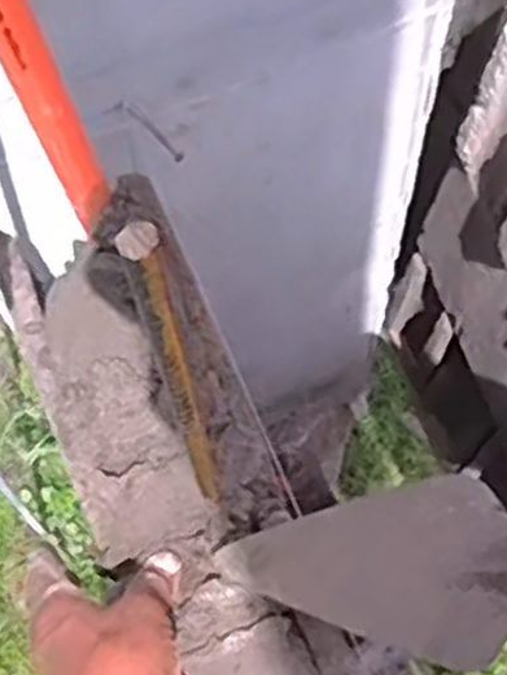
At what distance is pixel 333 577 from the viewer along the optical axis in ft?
1.68

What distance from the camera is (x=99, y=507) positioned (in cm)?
57.1

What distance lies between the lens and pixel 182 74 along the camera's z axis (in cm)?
70.0

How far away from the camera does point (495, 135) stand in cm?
108.0

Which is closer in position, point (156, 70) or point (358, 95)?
point (156, 70)

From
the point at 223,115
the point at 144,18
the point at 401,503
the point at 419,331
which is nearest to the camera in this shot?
the point at 401,503

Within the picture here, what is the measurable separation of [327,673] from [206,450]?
0.15m

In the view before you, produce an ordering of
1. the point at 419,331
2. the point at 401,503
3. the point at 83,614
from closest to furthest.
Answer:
the point at 83,614 → the point at 401,503 → the point at 419,331

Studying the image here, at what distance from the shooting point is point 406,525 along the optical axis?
1.704 feet

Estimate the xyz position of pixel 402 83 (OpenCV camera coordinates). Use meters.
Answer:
(0.126, -0.209, 0.828)

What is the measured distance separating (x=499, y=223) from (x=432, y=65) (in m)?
0.32

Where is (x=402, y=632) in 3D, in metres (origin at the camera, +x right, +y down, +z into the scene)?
(0.082, 0.162, 0.495)

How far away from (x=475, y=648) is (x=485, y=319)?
734mm

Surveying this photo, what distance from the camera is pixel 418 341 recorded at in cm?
146.2

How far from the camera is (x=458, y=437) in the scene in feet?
4.60

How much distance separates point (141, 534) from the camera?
1.850ft

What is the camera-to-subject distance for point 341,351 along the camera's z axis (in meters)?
1.36

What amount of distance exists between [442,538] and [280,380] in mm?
930

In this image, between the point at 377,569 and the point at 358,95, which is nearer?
the point at 377,569

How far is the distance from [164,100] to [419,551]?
1.263 feet

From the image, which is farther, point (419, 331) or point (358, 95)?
point (419, 331)

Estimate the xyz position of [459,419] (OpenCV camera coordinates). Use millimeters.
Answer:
(301, 120, 1359)

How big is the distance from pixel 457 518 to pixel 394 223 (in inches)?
23.17
